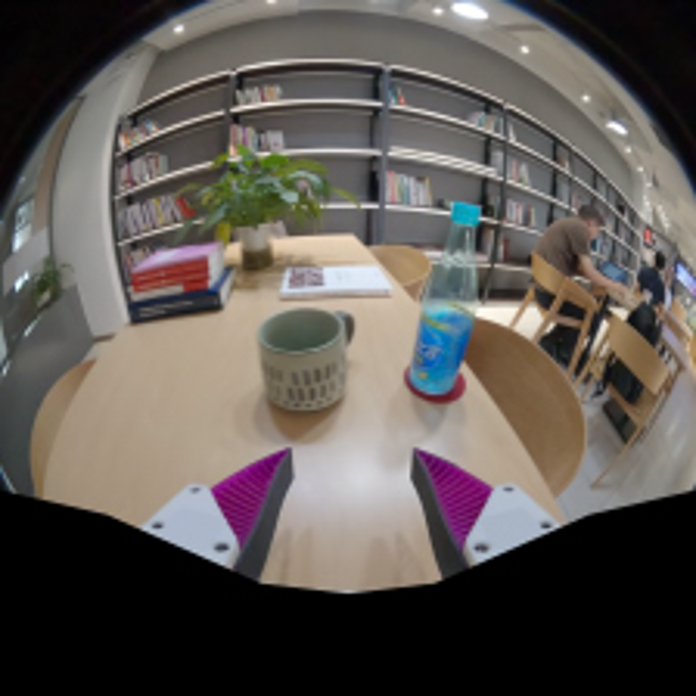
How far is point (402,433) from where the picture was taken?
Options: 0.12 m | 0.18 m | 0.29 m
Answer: 0.29 m
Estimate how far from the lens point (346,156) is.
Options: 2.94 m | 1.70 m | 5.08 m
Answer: 1.70 m
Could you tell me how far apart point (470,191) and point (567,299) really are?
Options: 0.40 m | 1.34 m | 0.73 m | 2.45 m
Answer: 1.34 m
